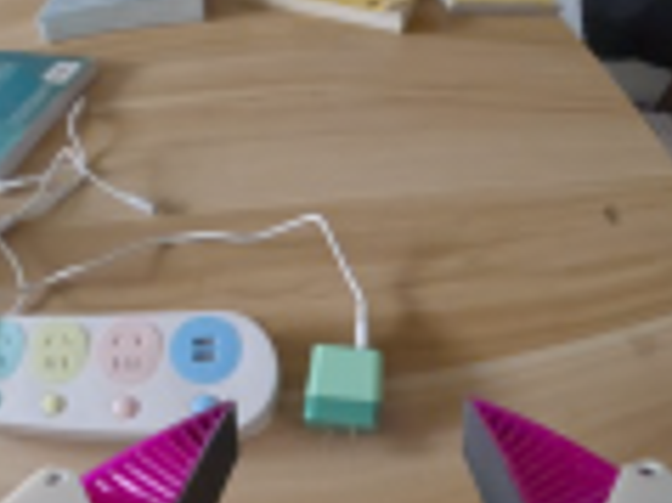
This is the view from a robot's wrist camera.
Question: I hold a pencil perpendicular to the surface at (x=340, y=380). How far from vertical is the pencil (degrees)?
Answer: approx. 7 degrees

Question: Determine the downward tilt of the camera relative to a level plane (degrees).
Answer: approx. 55 degrees

